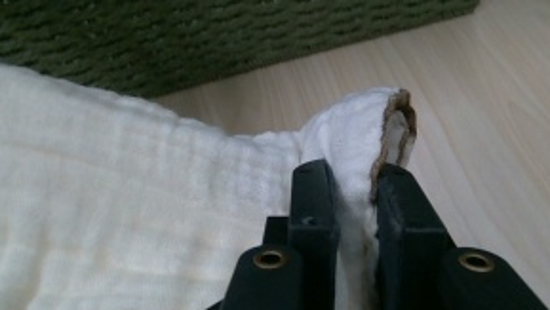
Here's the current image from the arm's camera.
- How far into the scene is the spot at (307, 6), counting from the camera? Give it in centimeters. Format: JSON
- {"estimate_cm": 27.2}
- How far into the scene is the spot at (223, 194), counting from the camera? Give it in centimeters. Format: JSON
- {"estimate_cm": 9.9}
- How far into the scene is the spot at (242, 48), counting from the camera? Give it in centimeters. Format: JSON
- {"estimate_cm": 29.0}
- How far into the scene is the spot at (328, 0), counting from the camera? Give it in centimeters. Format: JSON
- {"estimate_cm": 27.3}
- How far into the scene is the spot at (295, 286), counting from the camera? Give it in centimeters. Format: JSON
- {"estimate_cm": 6.1}
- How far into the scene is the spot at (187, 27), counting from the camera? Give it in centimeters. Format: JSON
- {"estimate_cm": 26.5}
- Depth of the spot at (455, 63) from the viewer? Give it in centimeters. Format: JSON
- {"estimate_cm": 28.6}
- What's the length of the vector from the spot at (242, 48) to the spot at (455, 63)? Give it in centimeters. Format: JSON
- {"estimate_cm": 15.1}
